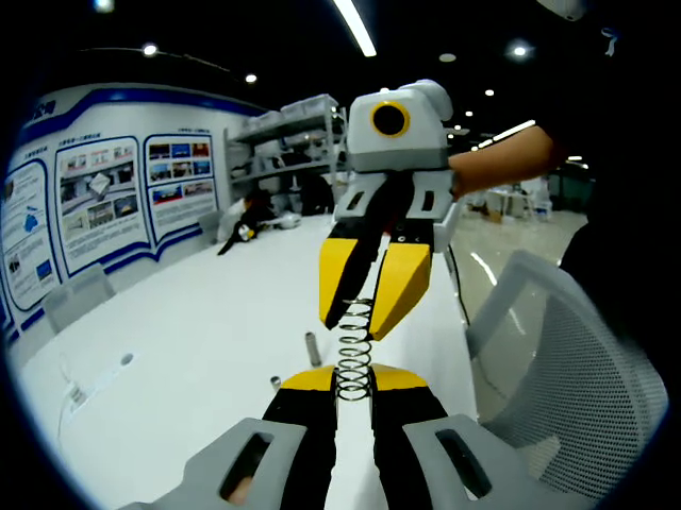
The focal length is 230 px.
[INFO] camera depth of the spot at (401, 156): 151 millimetres.
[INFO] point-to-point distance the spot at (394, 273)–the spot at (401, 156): 99 millimetres.
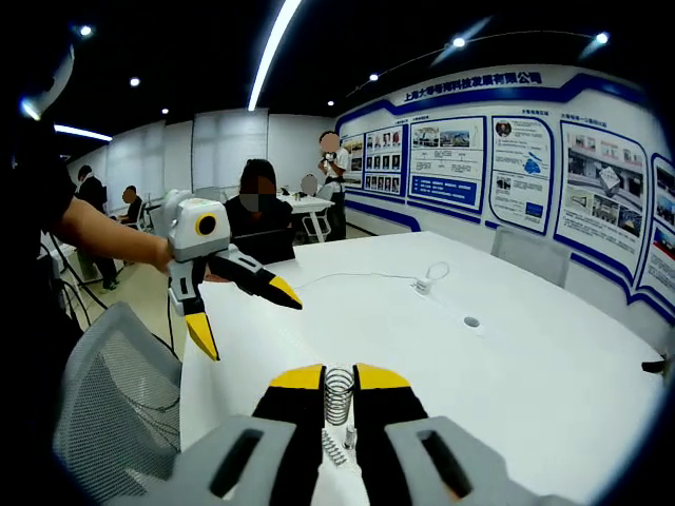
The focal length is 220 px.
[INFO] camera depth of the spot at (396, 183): 3103 millimetres.
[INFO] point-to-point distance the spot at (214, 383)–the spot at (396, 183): 3293 millimetres.
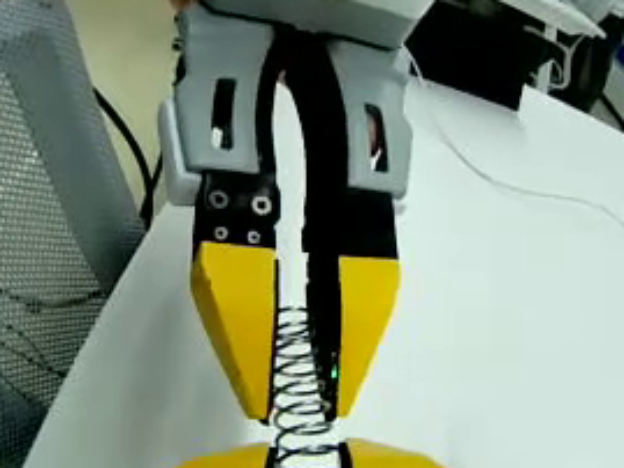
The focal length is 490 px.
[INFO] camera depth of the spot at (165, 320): 266 millimetres.
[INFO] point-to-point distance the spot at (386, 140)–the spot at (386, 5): 46 millimetres.
